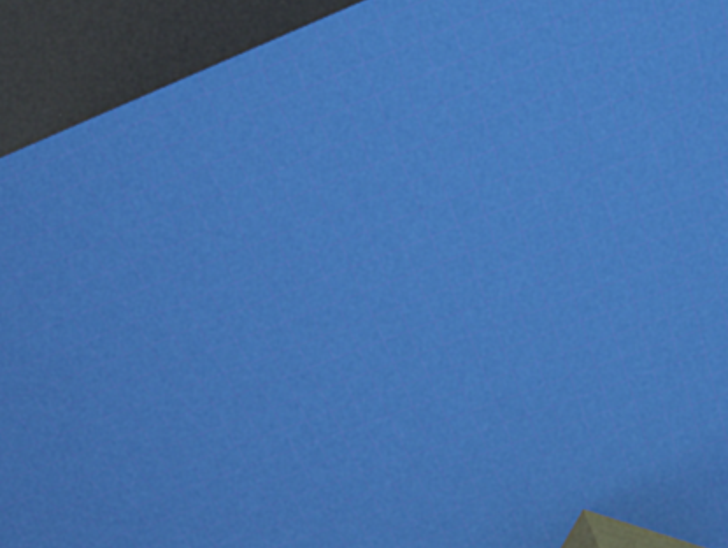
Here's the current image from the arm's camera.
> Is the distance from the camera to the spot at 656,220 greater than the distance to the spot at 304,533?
No.
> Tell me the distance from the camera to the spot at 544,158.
0.198 m.
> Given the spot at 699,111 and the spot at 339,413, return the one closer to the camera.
The spot at 699,111.
